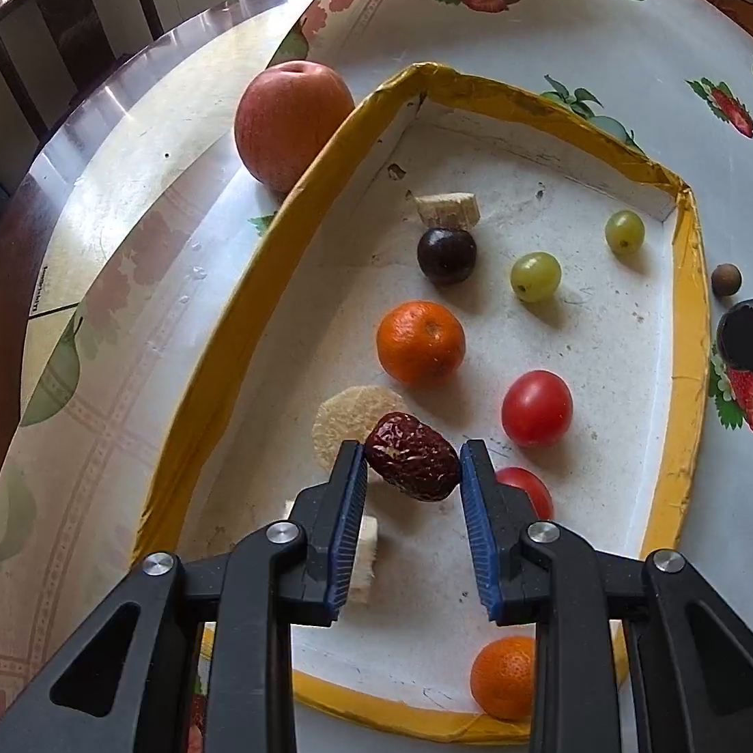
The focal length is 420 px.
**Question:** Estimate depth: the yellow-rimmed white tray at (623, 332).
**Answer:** ~202 millimetres

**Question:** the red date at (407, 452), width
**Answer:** ~20 millimetres

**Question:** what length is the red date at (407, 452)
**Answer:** ~29 millimetres

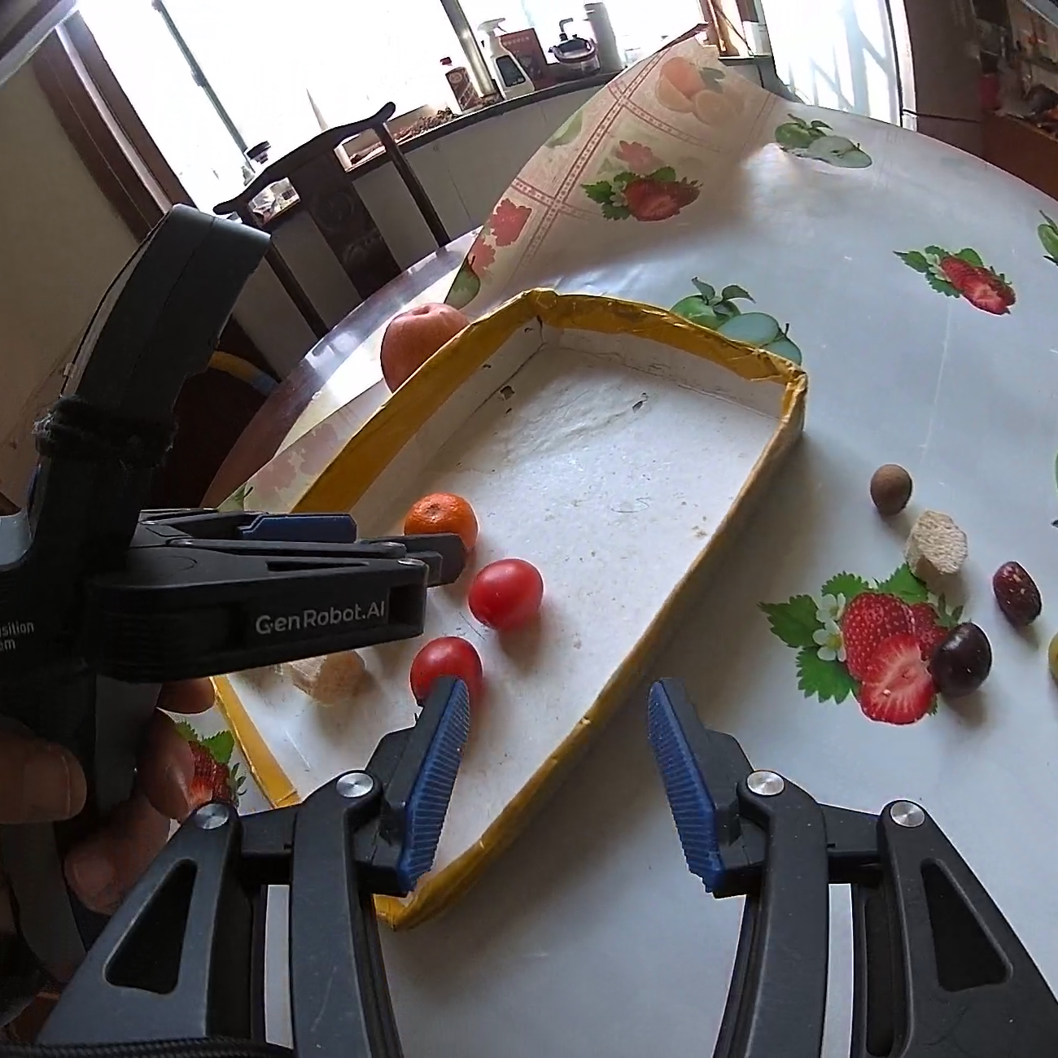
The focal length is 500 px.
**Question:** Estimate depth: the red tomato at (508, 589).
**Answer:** ~205 millimetres

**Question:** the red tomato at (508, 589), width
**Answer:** ~30 millimetres

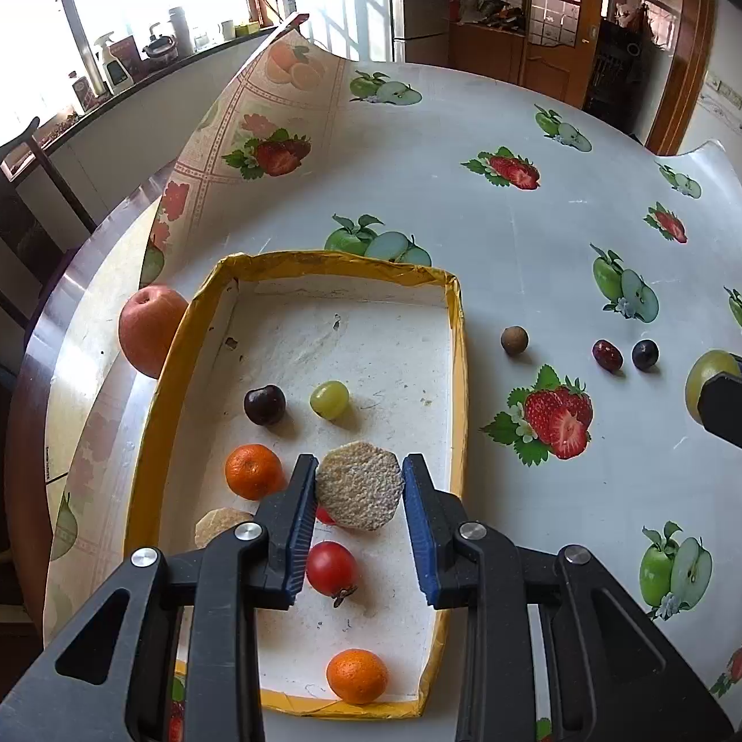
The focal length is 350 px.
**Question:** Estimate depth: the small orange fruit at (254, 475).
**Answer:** ~196 millimetres

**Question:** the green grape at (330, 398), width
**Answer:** ~26 millimetres

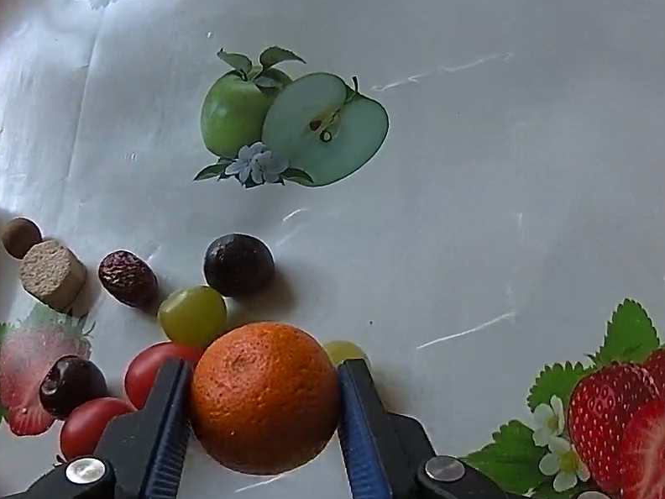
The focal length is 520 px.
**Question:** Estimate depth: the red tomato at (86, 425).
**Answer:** ~173 millimetres

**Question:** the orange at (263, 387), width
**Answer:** ~33 millimetres

